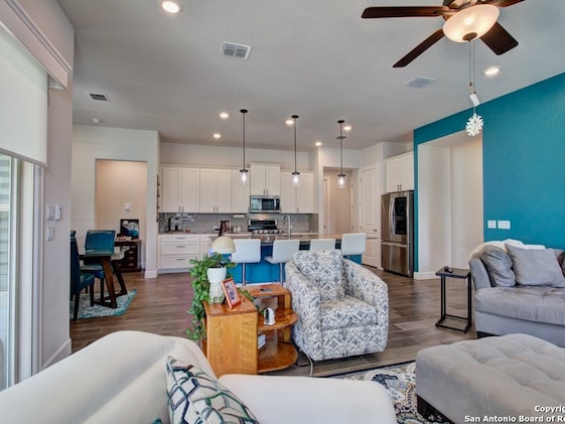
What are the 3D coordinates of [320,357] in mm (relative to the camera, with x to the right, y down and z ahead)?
(306, 1160, 2301)

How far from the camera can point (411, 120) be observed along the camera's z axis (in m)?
5.10

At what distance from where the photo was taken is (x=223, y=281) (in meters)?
2.09

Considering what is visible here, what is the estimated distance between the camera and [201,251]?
20.4ft

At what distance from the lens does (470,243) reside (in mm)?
5931

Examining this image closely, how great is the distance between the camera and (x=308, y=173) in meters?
7.13

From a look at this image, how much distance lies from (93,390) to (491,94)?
16.9 feet

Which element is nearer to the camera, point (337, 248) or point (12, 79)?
point (12, 79)

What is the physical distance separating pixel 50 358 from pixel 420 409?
8.67ft

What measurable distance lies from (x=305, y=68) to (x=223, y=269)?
8.05ft

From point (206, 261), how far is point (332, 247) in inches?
94.6

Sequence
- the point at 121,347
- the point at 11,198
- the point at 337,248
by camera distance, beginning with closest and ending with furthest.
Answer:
the point at 121,347
the point at 11,198
the point at 337,248

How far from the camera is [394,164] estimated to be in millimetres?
6151

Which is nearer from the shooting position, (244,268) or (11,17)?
(11,17)

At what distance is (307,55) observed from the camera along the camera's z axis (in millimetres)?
2988

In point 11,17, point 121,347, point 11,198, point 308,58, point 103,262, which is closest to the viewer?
point 121,347

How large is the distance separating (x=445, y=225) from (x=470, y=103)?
2.46 meters

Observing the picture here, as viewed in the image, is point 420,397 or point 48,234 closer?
point 420,397

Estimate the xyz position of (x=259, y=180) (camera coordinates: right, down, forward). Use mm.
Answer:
(-541, -728, 6689)

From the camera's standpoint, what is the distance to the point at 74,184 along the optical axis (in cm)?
520

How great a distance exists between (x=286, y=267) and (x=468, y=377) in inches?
66.2

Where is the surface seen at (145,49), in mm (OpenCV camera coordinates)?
(-1385, -1639, 2885)

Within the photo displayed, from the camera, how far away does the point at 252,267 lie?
424 centimetres
